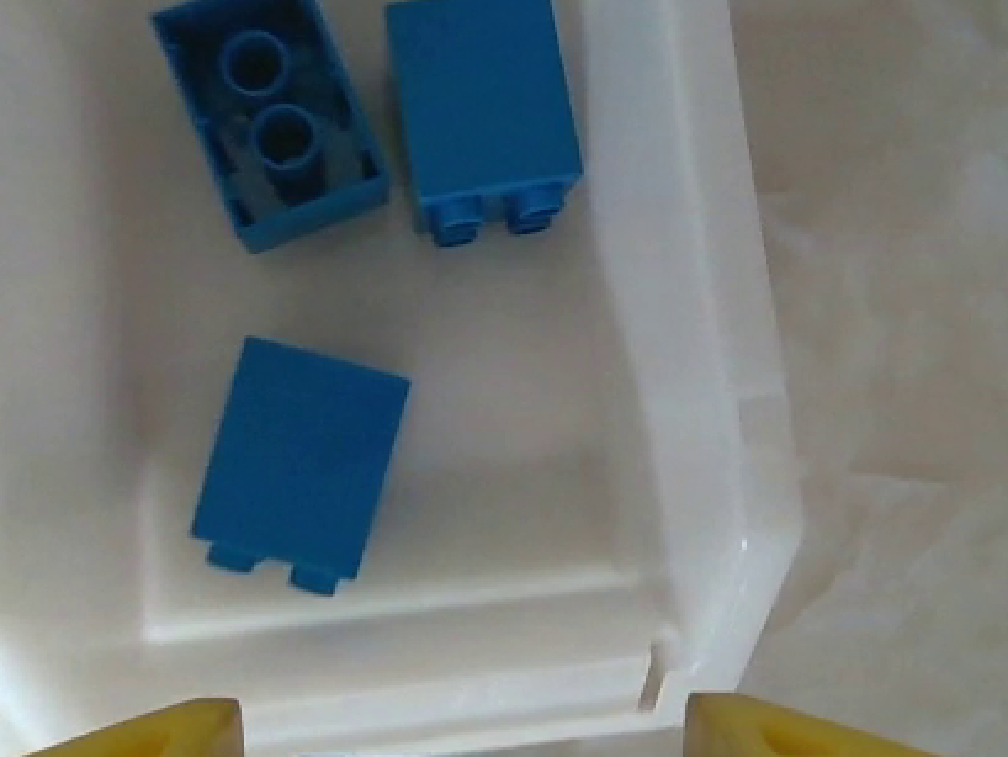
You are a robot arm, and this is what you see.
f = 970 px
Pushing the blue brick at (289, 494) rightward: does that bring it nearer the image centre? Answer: yes
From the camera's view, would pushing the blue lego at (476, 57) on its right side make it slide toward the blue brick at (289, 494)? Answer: yes
